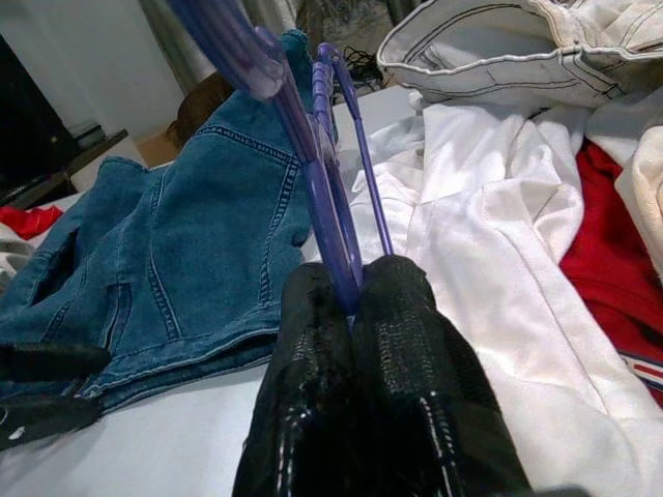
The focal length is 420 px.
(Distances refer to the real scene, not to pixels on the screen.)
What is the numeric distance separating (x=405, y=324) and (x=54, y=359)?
28.0 cm

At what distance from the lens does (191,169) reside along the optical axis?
0.350 m

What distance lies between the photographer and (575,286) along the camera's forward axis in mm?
177

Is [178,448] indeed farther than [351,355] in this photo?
Yes

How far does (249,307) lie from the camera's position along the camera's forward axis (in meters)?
0.277

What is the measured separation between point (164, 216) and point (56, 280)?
5.41 inches

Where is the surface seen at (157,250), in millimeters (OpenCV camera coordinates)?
(-131, 4, 321)

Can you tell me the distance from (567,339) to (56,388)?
30.1cm

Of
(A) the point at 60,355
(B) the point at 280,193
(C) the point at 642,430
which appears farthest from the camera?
(B) the point at 280,193

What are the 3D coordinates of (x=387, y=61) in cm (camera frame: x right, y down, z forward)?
(5.0, -15.5, 35.4)

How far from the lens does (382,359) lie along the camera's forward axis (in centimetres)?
6.2

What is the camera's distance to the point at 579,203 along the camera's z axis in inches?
8.14

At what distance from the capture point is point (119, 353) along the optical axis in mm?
281

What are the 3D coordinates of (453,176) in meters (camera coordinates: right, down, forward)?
(0.077, -0.042, 0.258)

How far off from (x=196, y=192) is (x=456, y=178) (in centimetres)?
20.8

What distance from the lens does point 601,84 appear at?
9.15 inches

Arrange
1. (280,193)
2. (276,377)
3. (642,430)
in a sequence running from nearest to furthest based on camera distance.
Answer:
(276,377)
(642,430)
(280,193)

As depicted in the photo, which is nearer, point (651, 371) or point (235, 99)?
point (651, 371)

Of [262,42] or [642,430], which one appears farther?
[642,430]

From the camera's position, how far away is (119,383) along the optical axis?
25.6 cm

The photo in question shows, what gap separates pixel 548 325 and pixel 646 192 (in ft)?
0.220

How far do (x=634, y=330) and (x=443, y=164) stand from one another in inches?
5.66

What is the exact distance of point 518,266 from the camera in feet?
0.555
